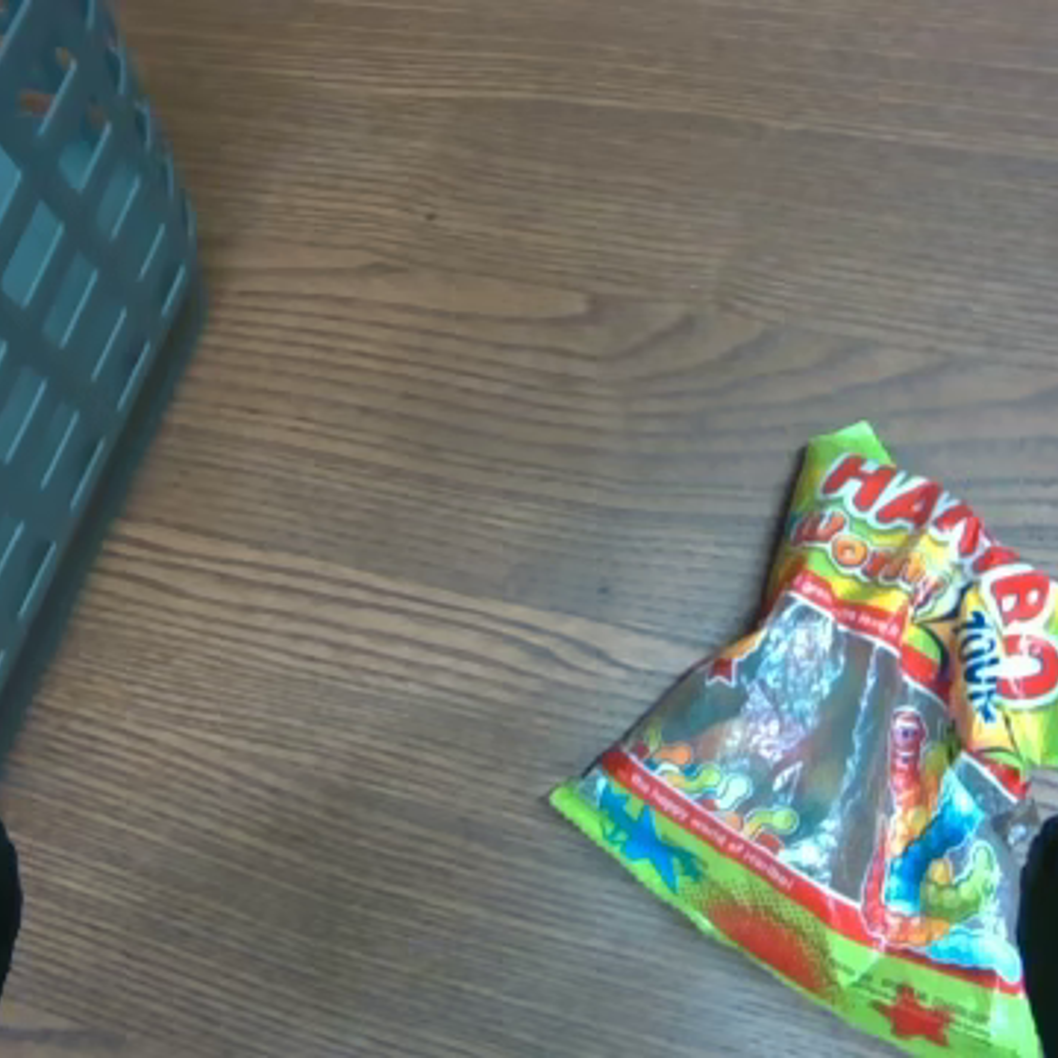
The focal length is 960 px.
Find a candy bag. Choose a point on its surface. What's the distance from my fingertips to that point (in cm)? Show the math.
Where the fingertips would meet: pixel (498, 870), depth ≈ 9.5 cm
Candy bag: pixel (806, 797), depth ≈ 26.7 cm
Ahead = object depth - fingertip depth = 26.7 - 9.5 = 17.2 cm
Right of the fingertips ≈ 8.4 cm
Down from the fingertips ≈ 4.1 cm
Straight-line distance = √(ahead² + right² + down²) = √(17.2² + 8.4² + 4.1²) = 19.6 cm
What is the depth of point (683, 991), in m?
0.287
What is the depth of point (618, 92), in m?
0.390
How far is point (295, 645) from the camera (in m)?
0.331
